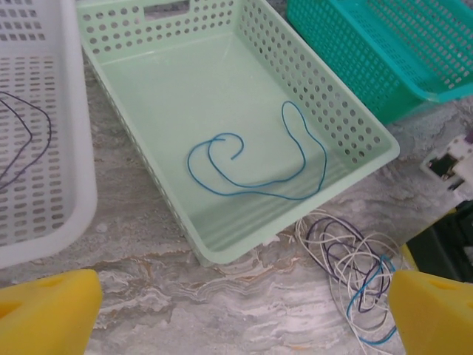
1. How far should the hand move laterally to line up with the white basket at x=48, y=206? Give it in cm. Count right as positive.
-19.7
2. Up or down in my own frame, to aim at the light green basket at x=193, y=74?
up
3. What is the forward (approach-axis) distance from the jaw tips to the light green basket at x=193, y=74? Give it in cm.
37.4
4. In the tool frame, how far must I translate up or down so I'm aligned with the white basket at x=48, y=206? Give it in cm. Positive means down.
8.0
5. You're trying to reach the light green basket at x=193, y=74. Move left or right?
left
